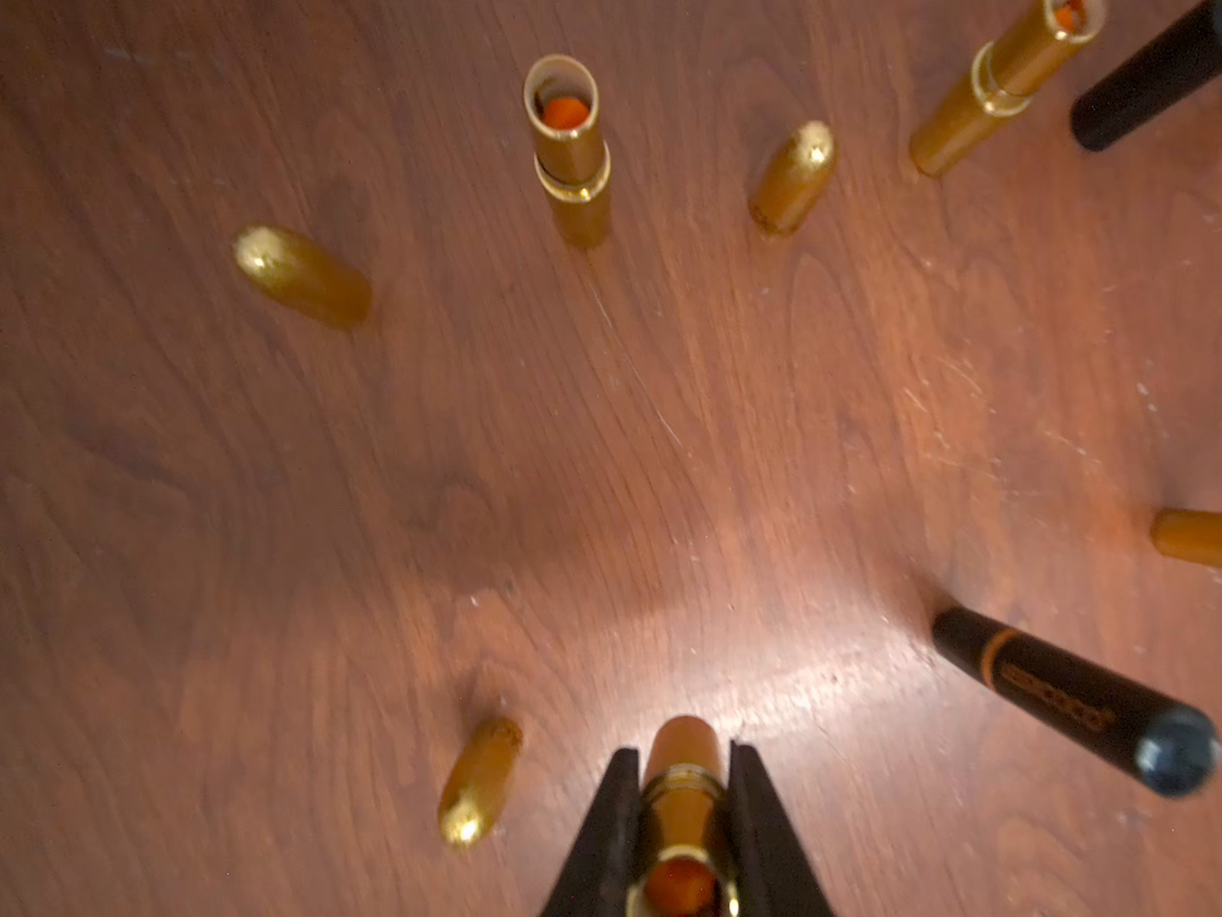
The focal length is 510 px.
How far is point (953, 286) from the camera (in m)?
0.185
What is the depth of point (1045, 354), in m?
0.190
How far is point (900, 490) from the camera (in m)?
0.186
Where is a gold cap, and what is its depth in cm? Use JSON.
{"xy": [803, 163], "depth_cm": 14.3}
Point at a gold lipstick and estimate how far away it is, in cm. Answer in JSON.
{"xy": [1017, 62], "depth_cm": 13.5}
